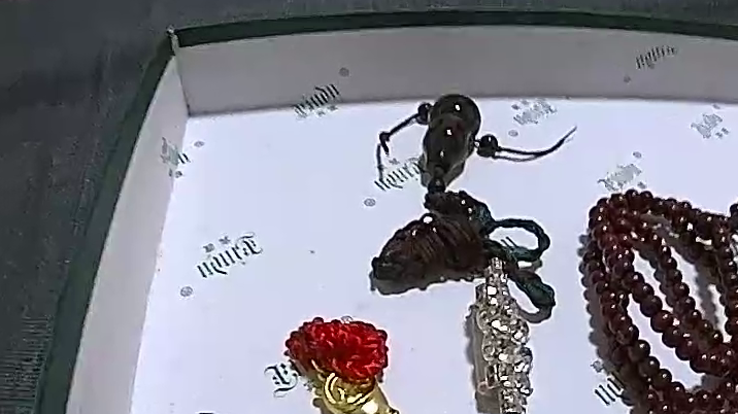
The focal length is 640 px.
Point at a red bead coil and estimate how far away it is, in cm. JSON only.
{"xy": [345, 348], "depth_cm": 13.9}
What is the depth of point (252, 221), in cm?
18.0
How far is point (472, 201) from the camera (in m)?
0.170
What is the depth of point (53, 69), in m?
0.267
